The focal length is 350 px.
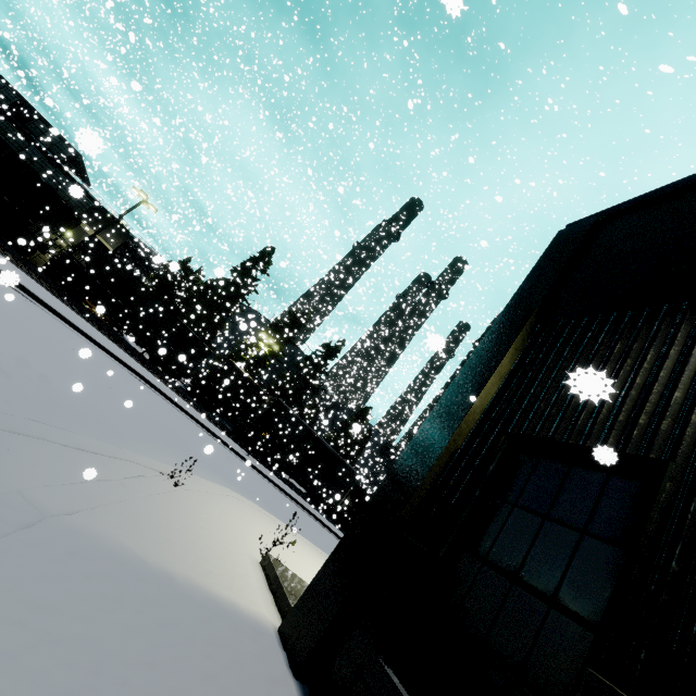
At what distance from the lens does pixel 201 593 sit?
3379 millimetres

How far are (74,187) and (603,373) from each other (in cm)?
622

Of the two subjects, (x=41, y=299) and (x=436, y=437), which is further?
(x=41, y=299)

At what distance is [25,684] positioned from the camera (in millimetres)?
1547

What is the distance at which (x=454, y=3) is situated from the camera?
1.50 metres

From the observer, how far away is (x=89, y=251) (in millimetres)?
22516

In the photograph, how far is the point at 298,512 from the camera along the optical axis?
20.5 meters

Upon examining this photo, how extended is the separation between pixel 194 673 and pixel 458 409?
367 centimetres

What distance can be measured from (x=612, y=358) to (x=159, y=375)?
27.6 metres

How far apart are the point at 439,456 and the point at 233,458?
17858 mm

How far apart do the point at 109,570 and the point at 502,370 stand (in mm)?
4669

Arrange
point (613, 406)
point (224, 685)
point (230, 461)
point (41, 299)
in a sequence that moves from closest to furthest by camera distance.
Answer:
point (224, 685), point (613, 406), point (41, 299), point (230, 461)

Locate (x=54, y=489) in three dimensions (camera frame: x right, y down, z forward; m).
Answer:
(-2.48, 1.20, 2.95)

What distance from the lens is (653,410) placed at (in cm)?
303

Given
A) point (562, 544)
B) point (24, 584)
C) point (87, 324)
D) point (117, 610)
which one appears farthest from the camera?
point (87, 324)

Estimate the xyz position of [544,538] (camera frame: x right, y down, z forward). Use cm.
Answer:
(170, 166, 302)

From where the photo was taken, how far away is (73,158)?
112ft

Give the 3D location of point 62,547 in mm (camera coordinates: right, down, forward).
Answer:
(-2019, 1411, 2461)

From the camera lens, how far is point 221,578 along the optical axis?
400 cm

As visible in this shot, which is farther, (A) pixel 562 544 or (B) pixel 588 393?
(A) pixel 562 544

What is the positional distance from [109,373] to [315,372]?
3453 centimetres

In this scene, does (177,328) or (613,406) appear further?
(177,328)

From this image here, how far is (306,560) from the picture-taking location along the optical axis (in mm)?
8805
